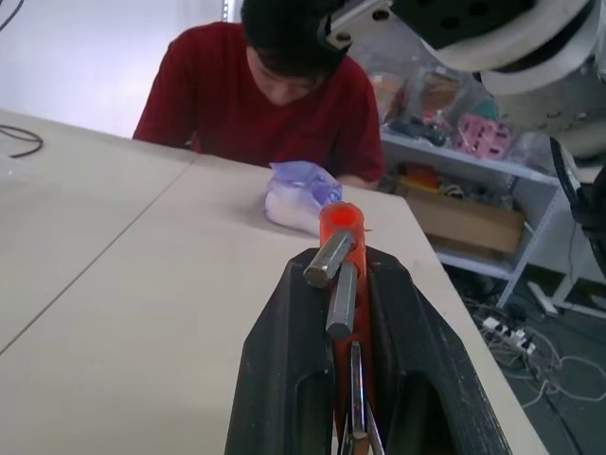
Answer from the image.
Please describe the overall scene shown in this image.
A dark gripper holds an orange tool with several metal hexagonal bits above a pale tabletop. Across the table, a dark-haired person in a red top leans forward with the head lowered, near a white and purple bundle. Behind the table are shelves filled with assorted items, and cables lie on the floor to the right.
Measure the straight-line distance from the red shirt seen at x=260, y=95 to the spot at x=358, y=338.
789 millimeters.
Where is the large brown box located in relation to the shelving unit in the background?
The brown box is on a lower shelf of the shelving unit.
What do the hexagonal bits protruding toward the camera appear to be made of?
Metal
